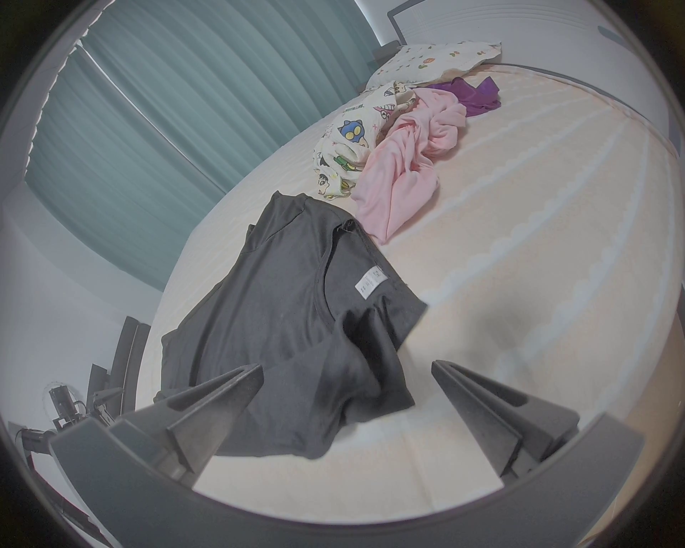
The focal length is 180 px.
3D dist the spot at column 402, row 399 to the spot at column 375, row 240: 15.8 cm
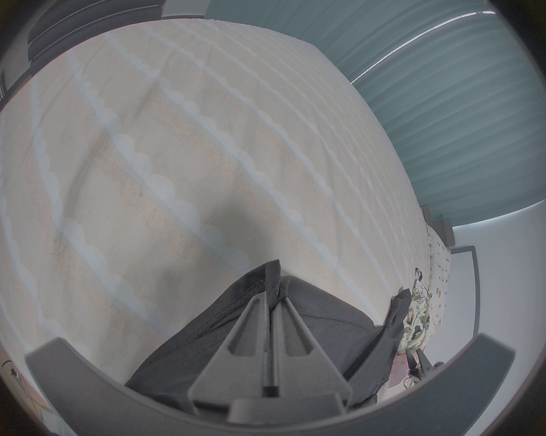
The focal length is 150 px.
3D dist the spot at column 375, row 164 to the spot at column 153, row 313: 56.5 cm
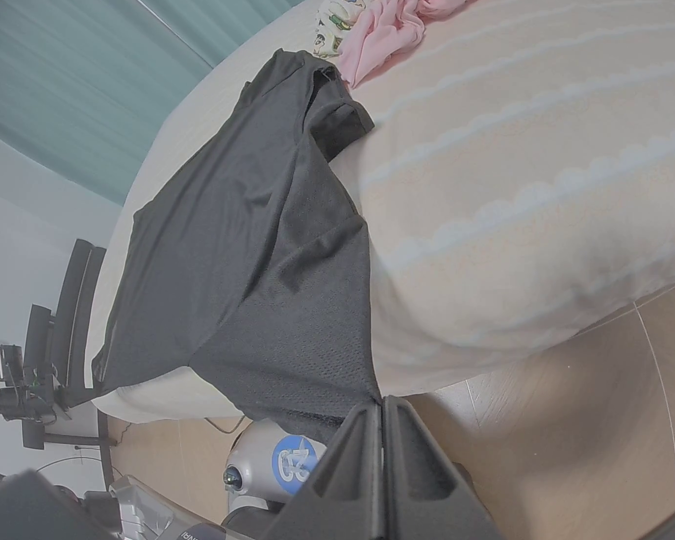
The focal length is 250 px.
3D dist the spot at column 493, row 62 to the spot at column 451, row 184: 15.8 cm
